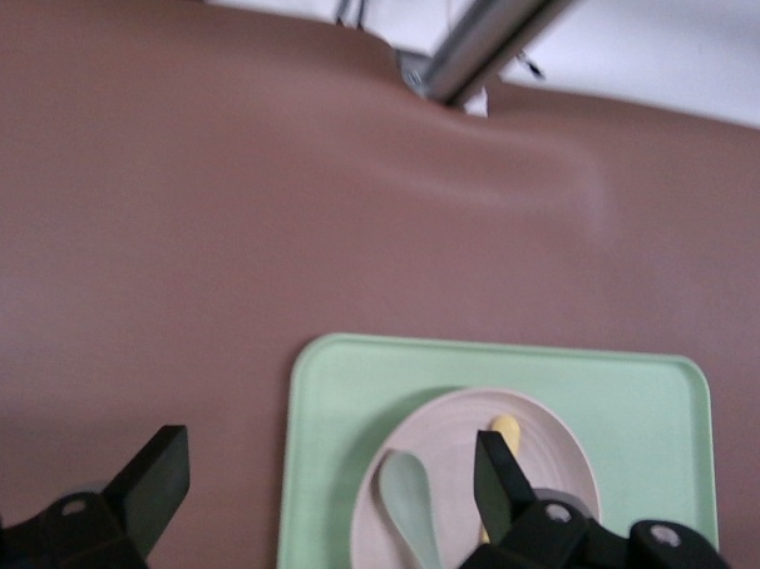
Prompt: Along the approach direction, how far is the plate at pixel (x=459, y=424) past the fingertips (mm)?
Response: 193

Prompt: The gripper must shift which way to line up with the plate at pixel (x=459, y=424), left or right?
Response: right

